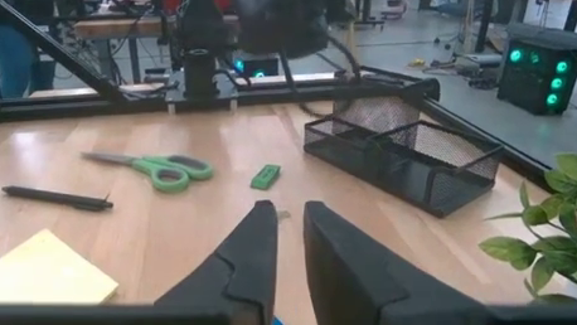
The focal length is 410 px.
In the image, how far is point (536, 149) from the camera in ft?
8.51

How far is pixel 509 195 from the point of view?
18.42 inches

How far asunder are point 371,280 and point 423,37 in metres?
5.04

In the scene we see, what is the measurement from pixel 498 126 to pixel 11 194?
119.25 inches

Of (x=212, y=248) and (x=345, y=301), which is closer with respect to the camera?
(x=345, y=301)

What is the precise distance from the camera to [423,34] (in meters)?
4.68

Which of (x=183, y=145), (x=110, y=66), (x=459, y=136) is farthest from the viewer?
(x=110, y=66)

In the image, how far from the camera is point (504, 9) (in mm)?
3850

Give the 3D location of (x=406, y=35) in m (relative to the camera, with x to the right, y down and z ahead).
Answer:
(1.296, -1.410, 4.700)

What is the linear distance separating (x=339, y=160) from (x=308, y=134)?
61 mm

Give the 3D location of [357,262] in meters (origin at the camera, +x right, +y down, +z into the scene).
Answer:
(0.012, 0.018, 0.074)

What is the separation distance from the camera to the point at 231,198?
45.3 centimetres

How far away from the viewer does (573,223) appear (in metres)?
0.28

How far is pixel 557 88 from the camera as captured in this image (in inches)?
124.75

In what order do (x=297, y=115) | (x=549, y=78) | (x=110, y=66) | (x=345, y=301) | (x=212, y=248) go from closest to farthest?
1. (x=345, y=301)
2. (x=212, y=248)
3. (x=297, y=115)
4. (x=110, y=66)
5. (x=549, y=78)

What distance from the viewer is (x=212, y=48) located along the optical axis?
684 mm

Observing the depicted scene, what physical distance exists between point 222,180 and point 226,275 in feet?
1.41

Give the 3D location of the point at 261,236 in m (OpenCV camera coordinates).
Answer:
(-0.006, 0.014, 0.081)

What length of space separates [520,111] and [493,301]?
3.32 metres

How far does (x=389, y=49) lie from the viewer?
4.46 m

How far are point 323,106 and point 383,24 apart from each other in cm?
439.0

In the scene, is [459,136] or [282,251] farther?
[459,136]

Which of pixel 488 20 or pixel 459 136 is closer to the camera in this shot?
pixel 459 136
